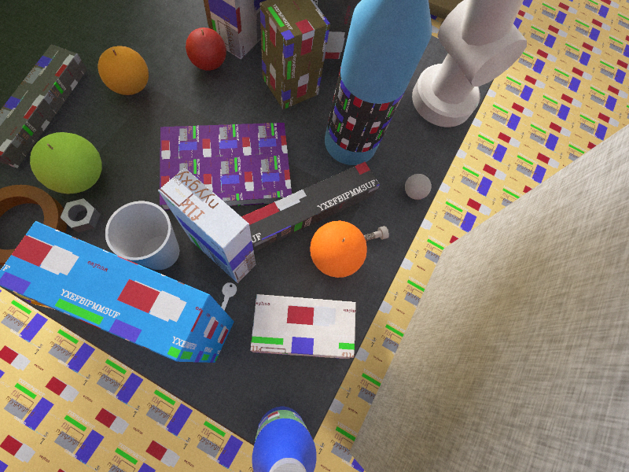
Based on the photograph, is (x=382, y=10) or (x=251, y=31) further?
(x=251, y=31)

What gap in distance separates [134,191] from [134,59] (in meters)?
0.198

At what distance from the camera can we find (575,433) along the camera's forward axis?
43.9cm

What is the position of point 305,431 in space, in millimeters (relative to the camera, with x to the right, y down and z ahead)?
(-9, 184, 361)

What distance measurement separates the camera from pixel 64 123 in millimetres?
588

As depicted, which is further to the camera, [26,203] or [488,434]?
[488,434]

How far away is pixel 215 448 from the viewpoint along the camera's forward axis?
114.9 cm

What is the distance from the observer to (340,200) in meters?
0.553

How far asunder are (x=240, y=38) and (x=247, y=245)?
1.254 ft

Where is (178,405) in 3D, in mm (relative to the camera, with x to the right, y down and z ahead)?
(-419, 521, 1174)

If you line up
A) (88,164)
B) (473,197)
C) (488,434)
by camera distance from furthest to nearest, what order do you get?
(473,197)
(488,434)
(88,164)

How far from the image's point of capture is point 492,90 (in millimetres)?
1698

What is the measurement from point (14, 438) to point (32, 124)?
103.2 cm

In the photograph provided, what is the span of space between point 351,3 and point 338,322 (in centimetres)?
47.1

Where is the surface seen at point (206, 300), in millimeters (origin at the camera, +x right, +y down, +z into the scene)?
(-90, 54, 317)

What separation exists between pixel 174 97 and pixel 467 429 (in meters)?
0.738

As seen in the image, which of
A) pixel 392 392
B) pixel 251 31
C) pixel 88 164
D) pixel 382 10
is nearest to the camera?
pixel 382 10

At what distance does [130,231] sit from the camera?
49.4 centimetres

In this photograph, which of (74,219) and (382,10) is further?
(74,219)

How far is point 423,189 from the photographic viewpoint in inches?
22.71

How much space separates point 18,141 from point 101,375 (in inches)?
34.69

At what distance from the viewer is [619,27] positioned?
1.914 metres

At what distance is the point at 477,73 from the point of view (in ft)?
1.747
